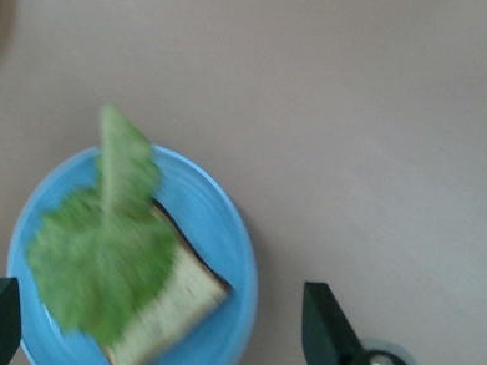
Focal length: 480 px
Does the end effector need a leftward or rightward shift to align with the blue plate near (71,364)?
left
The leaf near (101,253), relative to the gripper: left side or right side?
left
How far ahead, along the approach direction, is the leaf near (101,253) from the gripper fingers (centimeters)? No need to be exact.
19
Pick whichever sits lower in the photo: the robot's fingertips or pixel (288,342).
Pixel (288,342).
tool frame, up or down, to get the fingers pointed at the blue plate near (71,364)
down
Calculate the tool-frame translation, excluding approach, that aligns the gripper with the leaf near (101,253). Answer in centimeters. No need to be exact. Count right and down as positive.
(-6, 6)
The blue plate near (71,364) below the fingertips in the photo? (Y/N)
Y.
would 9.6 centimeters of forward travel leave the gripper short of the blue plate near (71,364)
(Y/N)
Y.
